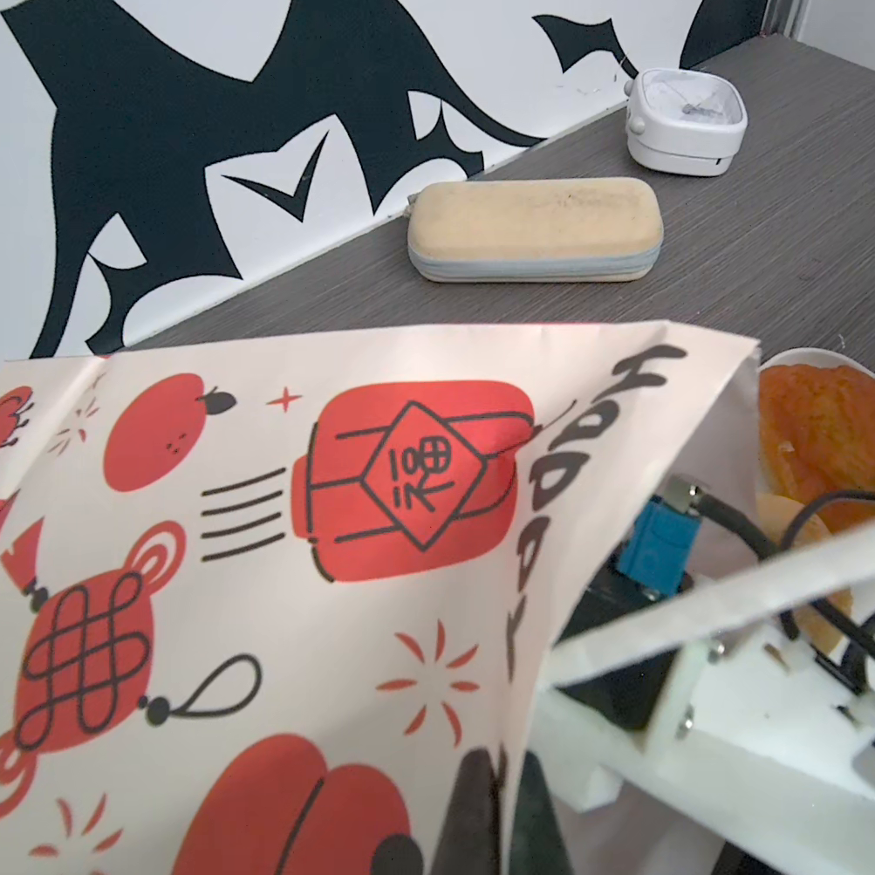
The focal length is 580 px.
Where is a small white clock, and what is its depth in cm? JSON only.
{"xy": [686, 113], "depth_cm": 47.3}
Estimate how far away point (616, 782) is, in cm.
12.2
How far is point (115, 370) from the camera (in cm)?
20.3
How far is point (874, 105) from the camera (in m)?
0.54
